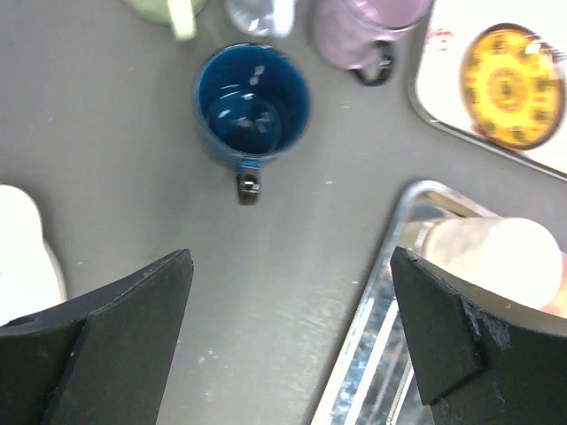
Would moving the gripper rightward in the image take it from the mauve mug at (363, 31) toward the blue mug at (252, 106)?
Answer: no
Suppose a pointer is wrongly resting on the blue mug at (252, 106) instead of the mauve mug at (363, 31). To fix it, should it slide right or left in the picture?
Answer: right
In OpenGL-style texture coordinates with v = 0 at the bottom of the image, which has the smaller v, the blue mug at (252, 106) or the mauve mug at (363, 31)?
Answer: the blue mug
